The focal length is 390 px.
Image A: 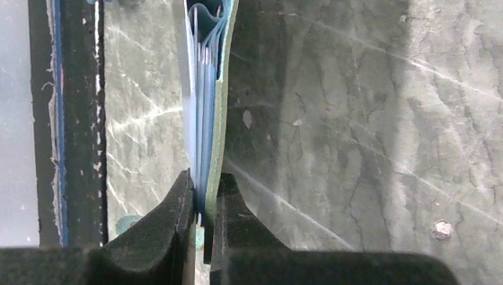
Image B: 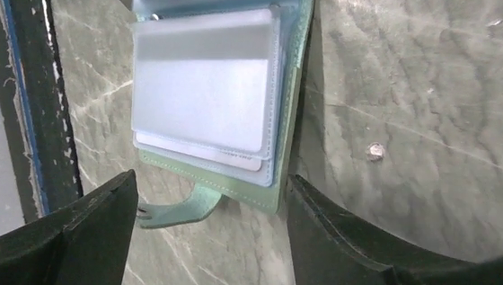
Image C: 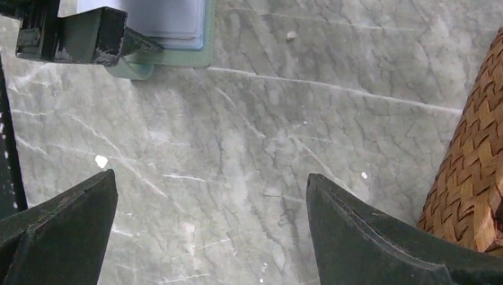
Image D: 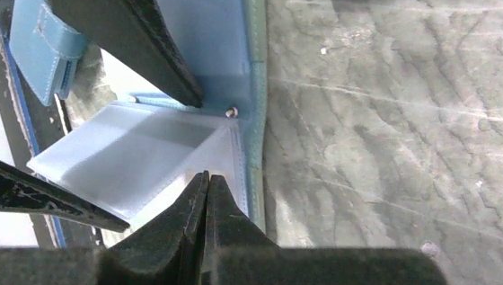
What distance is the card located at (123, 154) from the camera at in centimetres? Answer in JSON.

{"value_cm": 15.7}

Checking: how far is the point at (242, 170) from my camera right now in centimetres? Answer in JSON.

{"value_cm": 16.5}

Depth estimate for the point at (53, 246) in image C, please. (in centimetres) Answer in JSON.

{"value_cm": 9.3}

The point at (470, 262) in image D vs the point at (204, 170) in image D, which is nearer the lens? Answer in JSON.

{"value": "point at (470, 262) in image D"}

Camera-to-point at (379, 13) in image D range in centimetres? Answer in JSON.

{"value_cm": 12.5}

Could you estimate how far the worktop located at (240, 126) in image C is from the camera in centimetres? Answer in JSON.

{"value_cm": 25.9}

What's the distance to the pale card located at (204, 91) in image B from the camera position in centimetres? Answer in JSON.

{"value_cm": 17.5}

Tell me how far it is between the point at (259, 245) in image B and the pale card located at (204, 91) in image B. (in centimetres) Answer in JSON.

{"value_cm": 7.9}

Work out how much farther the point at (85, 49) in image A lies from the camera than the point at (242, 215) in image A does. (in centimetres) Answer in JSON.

{"value_cm": 18.7}

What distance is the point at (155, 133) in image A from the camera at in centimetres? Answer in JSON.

{"value_cm": 24.0}

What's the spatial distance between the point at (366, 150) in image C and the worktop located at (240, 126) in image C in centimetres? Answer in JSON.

{"value_cm": 8.0}

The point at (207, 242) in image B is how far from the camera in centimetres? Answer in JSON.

{"value_cm": 21.4}

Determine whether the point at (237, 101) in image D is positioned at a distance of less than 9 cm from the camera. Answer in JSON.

{"value": false}

